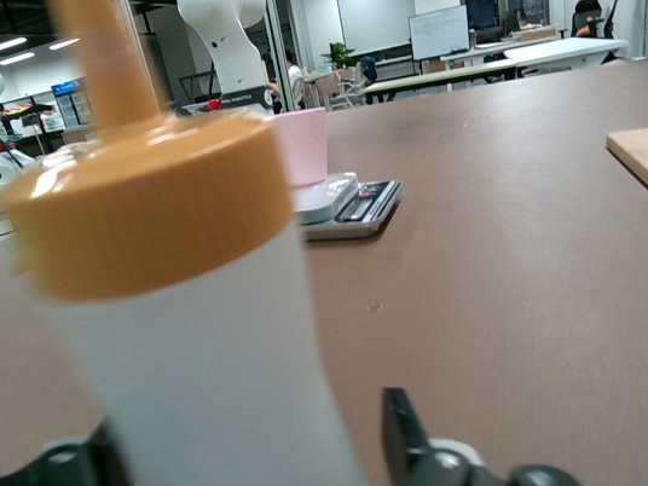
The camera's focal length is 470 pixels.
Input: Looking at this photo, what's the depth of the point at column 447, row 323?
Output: The point at column 447, row 323 sits about 30.3 cm away.
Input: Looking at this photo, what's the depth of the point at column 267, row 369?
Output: The point at column 267, row 369 sits about 9.8 cm away.
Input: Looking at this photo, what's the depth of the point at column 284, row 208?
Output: The point at column 284, row 208 sits about 8.8 cm away.
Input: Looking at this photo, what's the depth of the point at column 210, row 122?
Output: The point at column 210, row 122 sits about 7.8 cm away.
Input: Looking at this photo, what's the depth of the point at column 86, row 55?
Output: The point at column 86, row 55 sits about 7.7 cm away.
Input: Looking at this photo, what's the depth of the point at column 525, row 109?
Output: The point at column 525, row 109 sits about 97.6 cm away.
